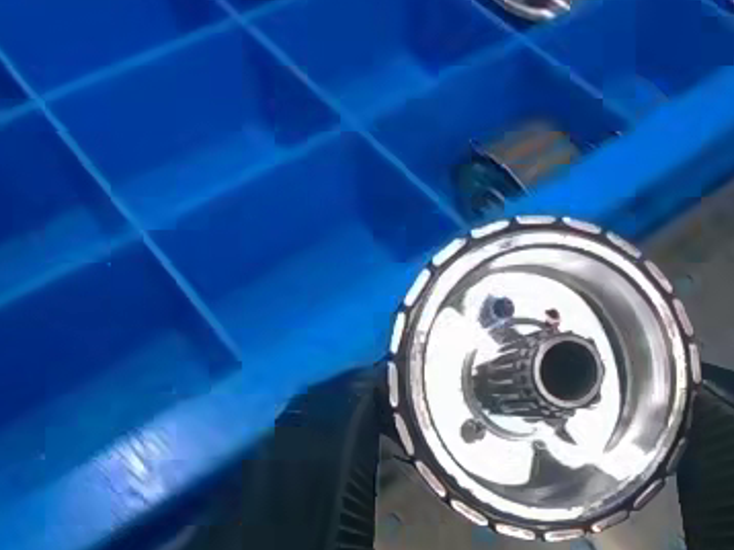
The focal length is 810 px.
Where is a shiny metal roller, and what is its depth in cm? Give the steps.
Location: (491, 341)
Opposite edges: (498, 532), (581, 223)
Size in the image = sqrt((581 - 498)**2 + (532 - 223)**2) = 320 px
Real size ~ 3.7 cm
Distance from the camera = focal length * real size / size in the image = 810 * 3.7 / 320 = 9.4 cm
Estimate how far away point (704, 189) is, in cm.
21.7
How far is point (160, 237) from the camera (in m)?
0.193
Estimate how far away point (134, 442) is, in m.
0.138
